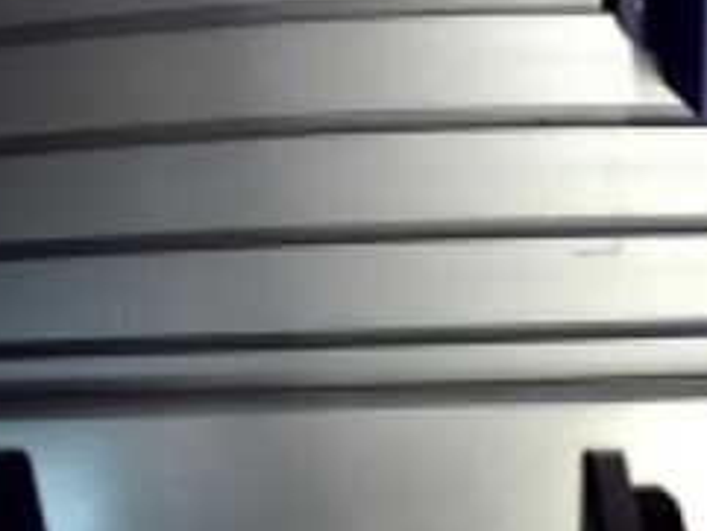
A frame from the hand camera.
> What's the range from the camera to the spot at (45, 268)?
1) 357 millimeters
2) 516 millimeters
2)
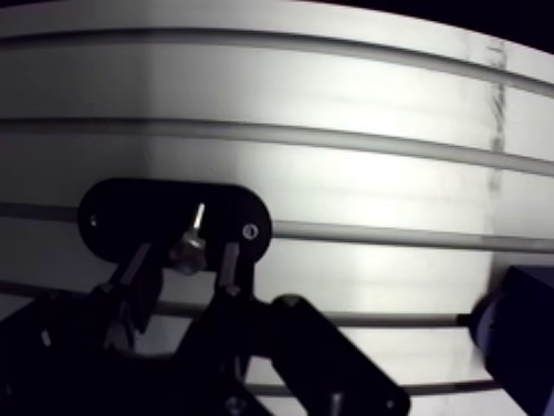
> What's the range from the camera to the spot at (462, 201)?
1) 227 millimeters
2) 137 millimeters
1)
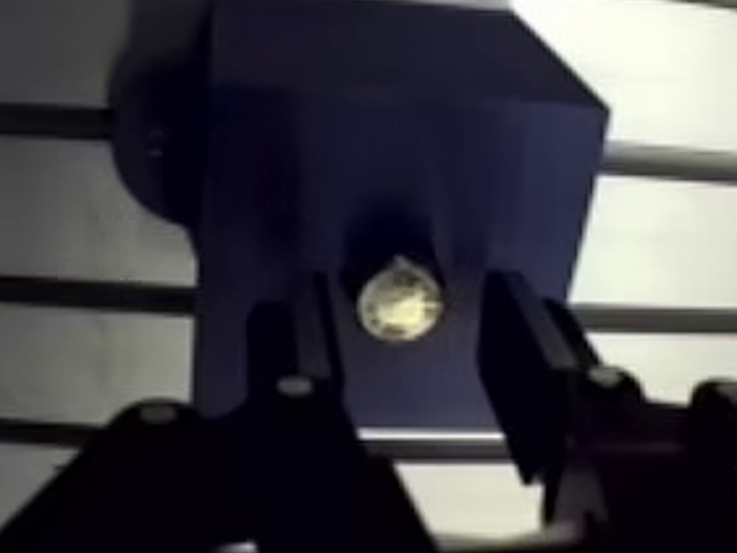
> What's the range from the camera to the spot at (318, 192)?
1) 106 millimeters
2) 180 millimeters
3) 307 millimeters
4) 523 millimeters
2)
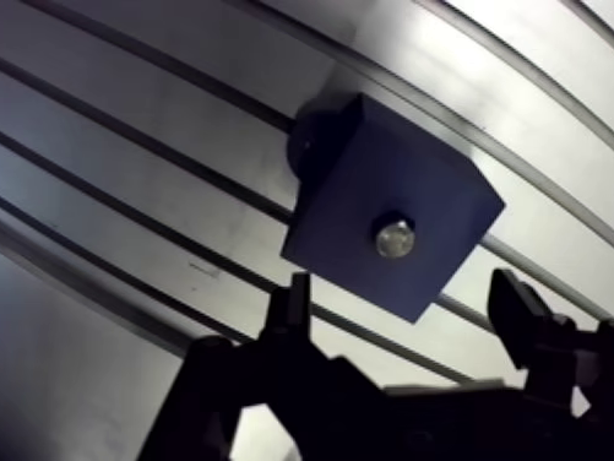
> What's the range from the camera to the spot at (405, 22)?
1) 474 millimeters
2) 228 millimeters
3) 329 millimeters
2)
